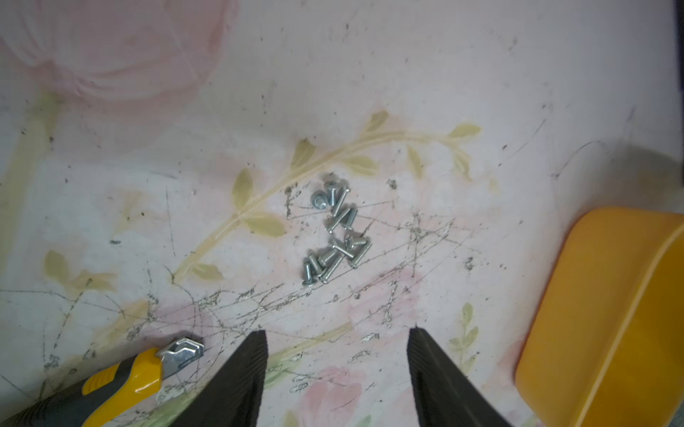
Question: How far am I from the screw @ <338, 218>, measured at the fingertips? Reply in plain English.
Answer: The gap is 9.3 cm.

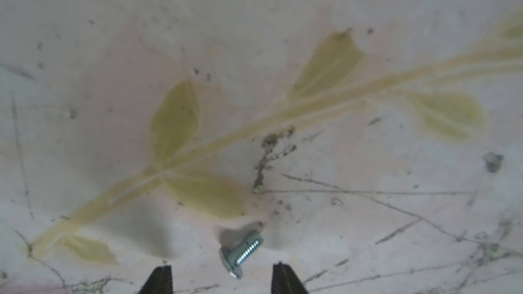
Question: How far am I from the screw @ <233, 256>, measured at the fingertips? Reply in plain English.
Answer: The gap is 1.0 cm.

